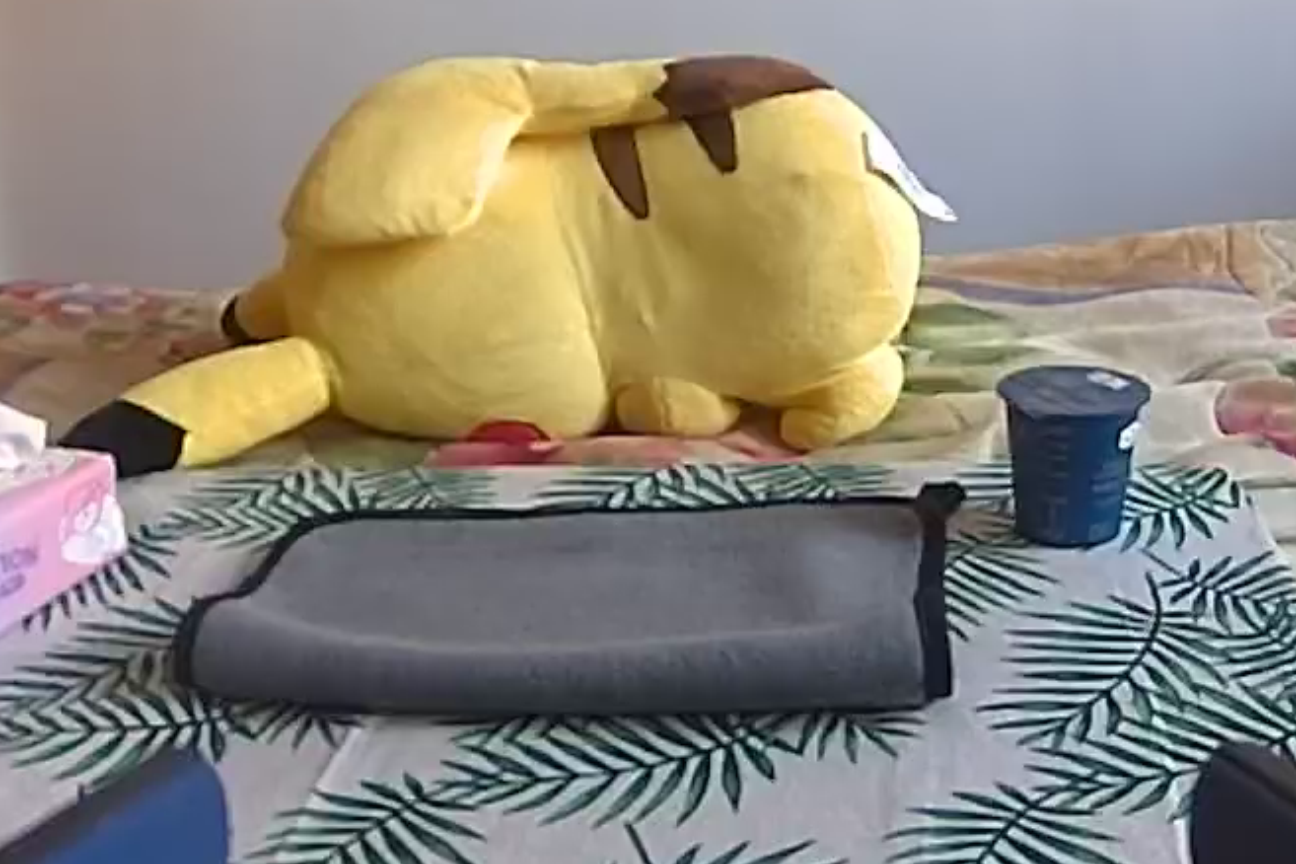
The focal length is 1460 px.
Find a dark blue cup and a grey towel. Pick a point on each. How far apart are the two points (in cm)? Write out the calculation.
Dark blue cup: at (1064, 415), depth ≈ 60.5 cm
Grey towel: at (790, 602), depth ≈ 56.0 cm
Difference across the image ≈ 13.8 cm
Depth difference = 60.5 - 56.0 = 4.5 cm
Straight-line distance = sqrt(difference across the image^2 + depth difference^2) = sqrt(13.8^2 + 4.5^2) = 14.5 cm
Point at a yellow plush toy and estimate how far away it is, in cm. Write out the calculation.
Location: (561, 247)
Opposite edges: (498, 60), (511, 421)
Size in the image = sqrt((511 - 498)^2 + (421 - 60)^2) = 361 px
Actual size ≈ 21.3 cm
Distance from the camera = focal length * actual size / size in the image = 1460 * 21.3 / 361 = 86.1 cm
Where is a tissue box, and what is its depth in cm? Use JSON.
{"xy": [12, 549], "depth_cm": 58.7}
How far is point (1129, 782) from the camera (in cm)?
45.3
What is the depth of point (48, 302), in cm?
110.9
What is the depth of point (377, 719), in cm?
51.4
